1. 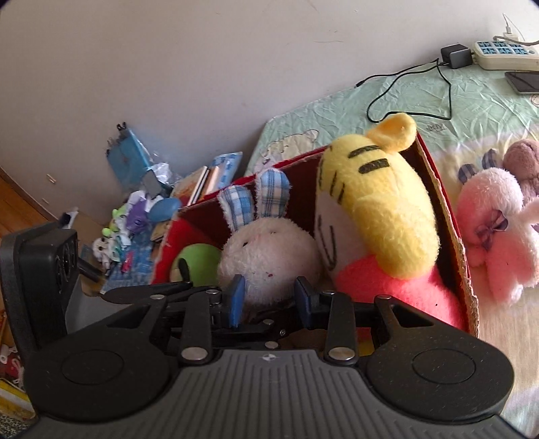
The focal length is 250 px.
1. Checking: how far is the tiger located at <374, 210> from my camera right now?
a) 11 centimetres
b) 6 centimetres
a
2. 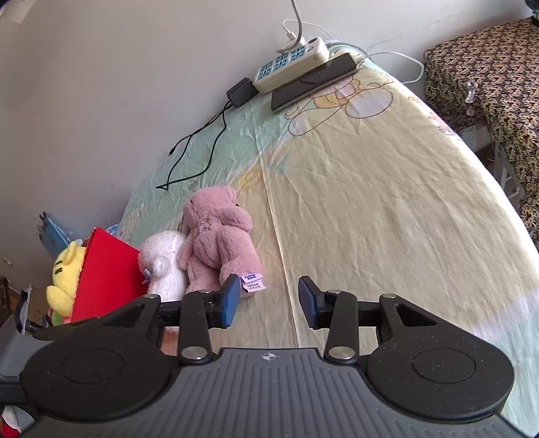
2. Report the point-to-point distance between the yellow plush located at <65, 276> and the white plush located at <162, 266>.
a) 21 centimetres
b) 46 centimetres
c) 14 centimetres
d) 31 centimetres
c
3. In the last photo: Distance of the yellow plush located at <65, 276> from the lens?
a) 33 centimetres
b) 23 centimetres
b
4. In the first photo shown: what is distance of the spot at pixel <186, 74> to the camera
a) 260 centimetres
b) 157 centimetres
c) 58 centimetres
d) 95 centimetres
c
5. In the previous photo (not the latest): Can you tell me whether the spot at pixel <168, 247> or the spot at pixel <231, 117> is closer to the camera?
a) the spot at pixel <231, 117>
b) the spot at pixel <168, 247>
b
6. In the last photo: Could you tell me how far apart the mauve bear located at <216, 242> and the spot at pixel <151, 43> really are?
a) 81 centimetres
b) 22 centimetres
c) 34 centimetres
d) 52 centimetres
d
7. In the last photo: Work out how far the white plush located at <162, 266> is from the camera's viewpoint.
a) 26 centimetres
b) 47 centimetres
a
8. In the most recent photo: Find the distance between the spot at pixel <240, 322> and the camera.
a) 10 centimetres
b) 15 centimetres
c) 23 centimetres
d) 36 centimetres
c
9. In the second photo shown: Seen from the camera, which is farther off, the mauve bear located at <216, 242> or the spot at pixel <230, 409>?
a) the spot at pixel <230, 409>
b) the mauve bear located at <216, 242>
b
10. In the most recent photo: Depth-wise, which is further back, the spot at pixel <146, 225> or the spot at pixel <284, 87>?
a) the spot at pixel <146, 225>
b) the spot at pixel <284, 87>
a
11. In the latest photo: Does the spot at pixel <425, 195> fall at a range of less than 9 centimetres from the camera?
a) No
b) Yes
a
